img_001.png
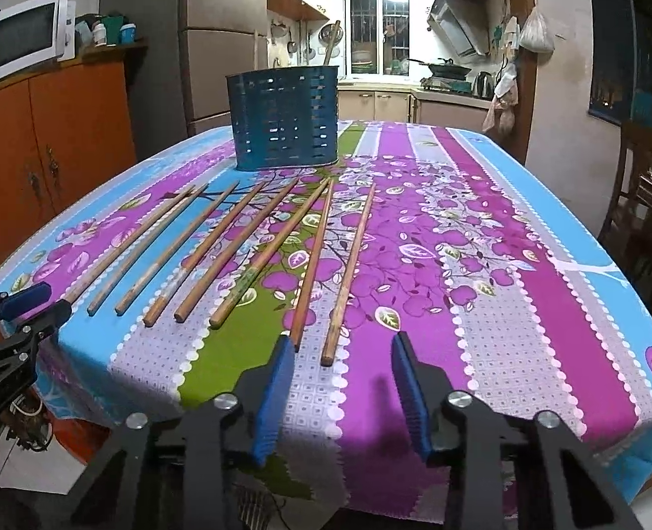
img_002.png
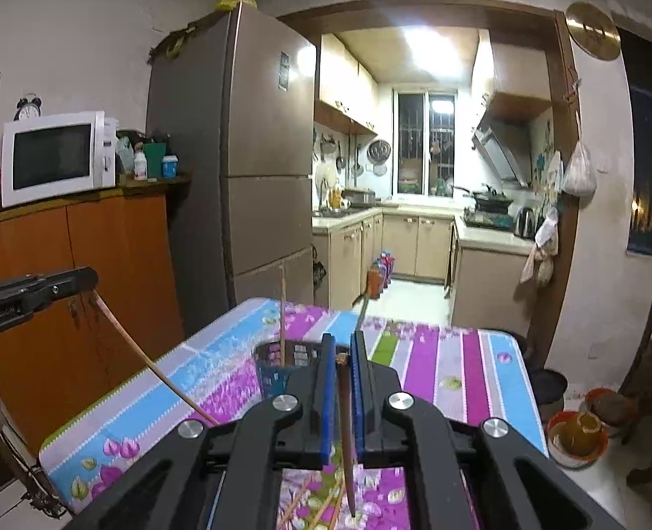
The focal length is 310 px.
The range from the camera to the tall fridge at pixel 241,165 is 101cm.
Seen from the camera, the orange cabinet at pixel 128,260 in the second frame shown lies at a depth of 89cm.
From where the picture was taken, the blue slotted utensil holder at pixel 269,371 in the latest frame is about 38cm away.
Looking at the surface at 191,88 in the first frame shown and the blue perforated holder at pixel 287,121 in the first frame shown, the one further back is the surface at 191,88 in the first frame shown.
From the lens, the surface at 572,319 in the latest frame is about 117cm away.
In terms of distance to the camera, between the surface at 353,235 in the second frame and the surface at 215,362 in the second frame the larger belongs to the surface at 353,235 in the second frame.
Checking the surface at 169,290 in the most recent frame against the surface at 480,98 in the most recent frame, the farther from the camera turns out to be the surface at 480,98 in the most recent frame.
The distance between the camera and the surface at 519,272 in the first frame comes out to 20cm.
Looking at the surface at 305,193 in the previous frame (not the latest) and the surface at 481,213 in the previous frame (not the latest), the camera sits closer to the surface at 481,213 in the previous frame (not the latest).
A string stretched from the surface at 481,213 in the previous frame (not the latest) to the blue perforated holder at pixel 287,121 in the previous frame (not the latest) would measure 26cm.
